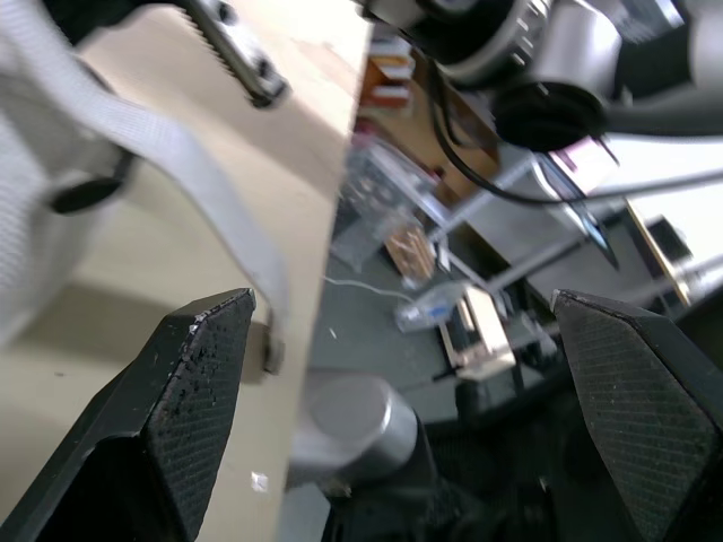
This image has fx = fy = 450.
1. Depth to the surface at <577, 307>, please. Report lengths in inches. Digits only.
3.8
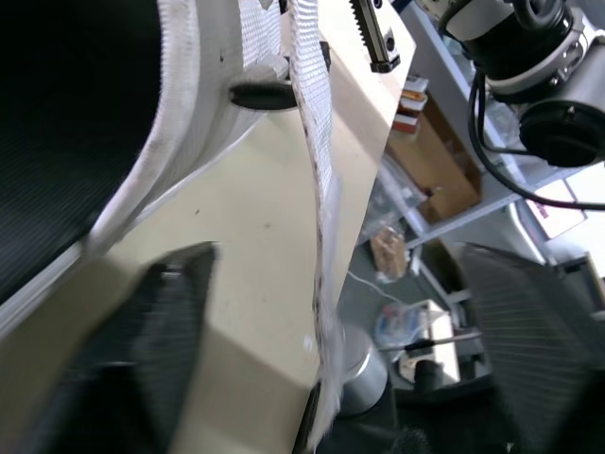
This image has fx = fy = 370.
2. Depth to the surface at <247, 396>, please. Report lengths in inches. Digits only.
4.1
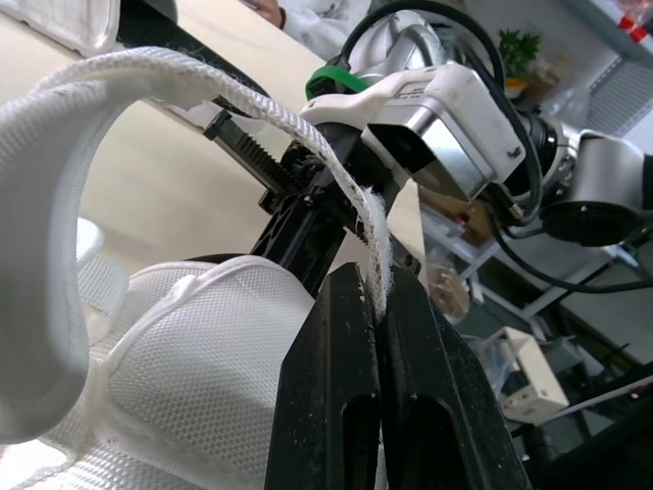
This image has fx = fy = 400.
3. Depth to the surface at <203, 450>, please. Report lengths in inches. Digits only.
3.0
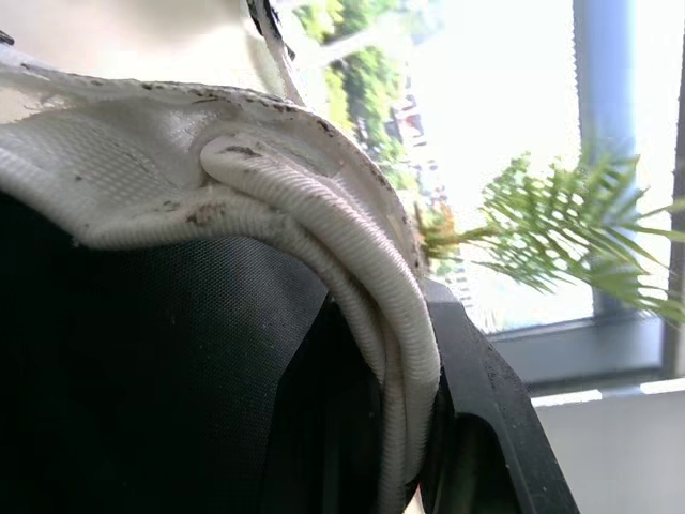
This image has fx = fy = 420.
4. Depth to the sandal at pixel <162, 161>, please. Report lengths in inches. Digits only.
2.4
